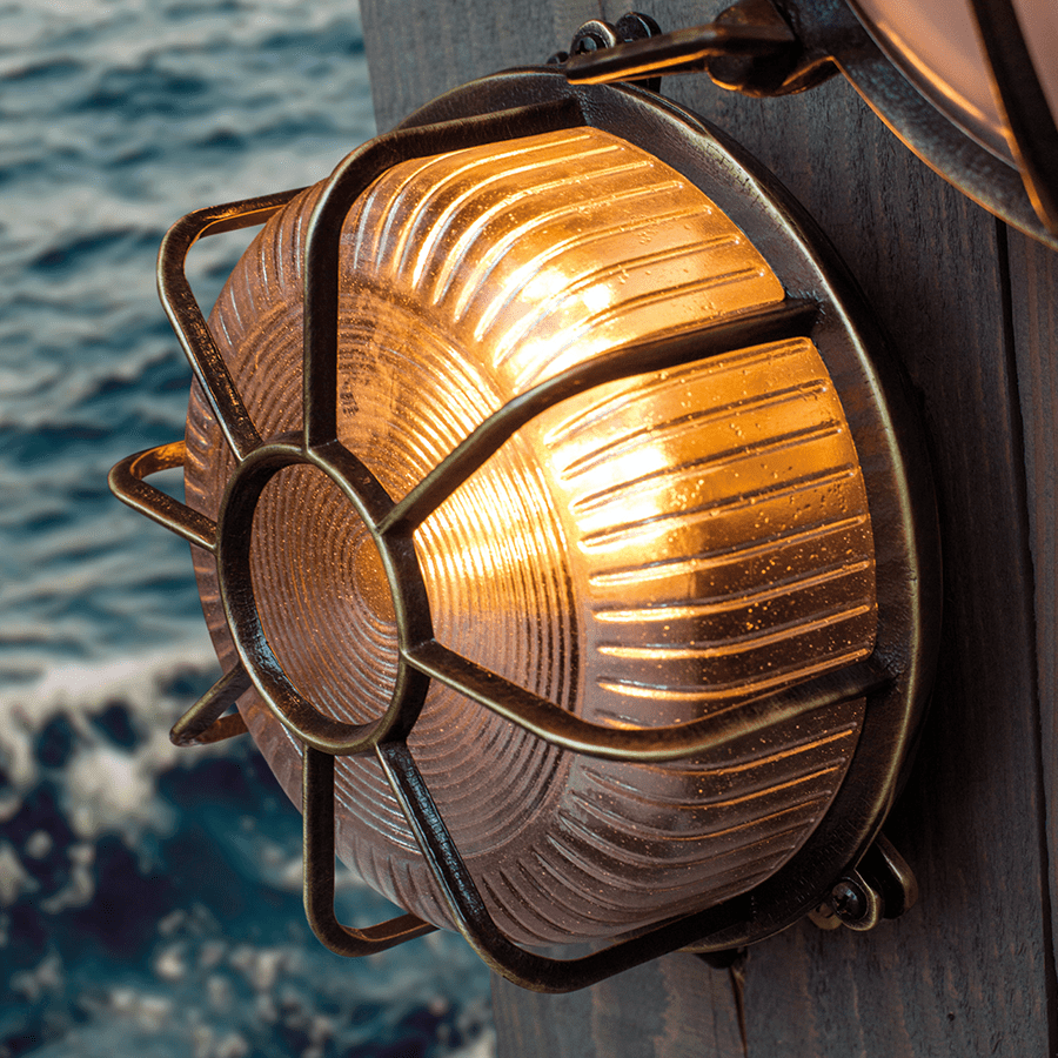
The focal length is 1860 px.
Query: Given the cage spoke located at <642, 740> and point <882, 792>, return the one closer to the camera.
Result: cage spoke located at <642, 740>
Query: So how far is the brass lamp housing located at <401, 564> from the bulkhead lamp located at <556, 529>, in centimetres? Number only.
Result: 3.2
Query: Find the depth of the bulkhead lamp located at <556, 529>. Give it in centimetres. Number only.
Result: 37.4
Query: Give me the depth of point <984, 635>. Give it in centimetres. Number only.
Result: 41.0
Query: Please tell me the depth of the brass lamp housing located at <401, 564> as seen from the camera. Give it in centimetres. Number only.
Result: 37.2
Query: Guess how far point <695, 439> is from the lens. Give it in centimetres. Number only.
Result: 37.3
